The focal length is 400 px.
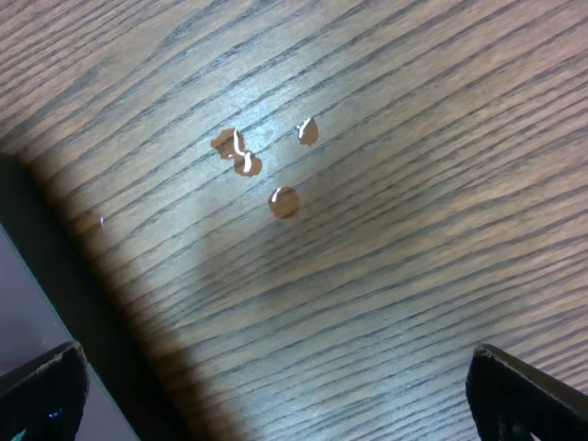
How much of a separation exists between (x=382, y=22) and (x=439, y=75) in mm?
31

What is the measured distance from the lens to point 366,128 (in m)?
0.168

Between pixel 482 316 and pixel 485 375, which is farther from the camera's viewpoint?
pixel 482 316

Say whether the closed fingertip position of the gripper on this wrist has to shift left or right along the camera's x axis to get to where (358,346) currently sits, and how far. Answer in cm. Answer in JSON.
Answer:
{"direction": "right", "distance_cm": 3.4}

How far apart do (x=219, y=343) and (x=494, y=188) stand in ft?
0.456

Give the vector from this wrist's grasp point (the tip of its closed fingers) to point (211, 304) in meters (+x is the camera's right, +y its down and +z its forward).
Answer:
(-0.033, 0.004, 0.086)

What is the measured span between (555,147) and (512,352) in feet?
0.298

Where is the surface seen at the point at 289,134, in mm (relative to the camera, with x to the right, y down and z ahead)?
(-2, -37, 168)

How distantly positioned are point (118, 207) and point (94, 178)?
0.65 inches

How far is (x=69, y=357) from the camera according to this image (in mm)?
85

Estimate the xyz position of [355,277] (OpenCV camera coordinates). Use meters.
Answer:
(0.027, 0.025, 0.178)

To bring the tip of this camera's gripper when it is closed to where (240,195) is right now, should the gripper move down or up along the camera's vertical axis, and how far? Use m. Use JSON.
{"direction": "up", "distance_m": 0.045}

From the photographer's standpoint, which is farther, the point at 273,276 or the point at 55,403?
the point at 273,276

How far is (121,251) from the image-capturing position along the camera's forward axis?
178 mm

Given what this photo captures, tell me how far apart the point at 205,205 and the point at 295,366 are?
3.36 inches

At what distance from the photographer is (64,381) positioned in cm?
8.4

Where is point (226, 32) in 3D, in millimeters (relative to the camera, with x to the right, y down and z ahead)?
(-28, -78, 162)

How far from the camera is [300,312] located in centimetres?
18.1

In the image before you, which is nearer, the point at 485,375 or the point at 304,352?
the point at 485,375

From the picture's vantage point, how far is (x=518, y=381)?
0.078 metres

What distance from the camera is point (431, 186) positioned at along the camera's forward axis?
0.561ft

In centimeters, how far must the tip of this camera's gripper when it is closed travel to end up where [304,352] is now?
9.3

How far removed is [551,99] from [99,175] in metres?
0.193

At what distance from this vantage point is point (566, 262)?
175 millimetres

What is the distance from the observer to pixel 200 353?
7.27 inches
